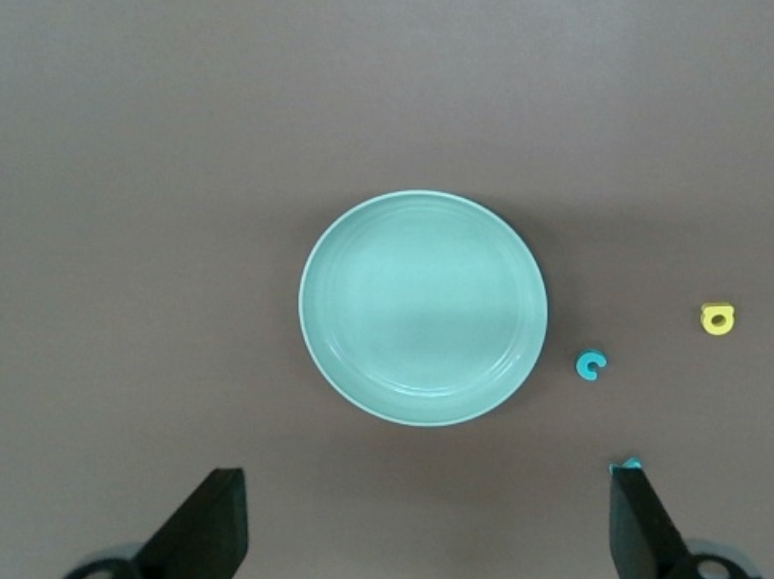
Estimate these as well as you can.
Q1. I need the distance from the fingertips to the empty green plate at 423,307. Roughly is fine.
A1. approximately 350 mm

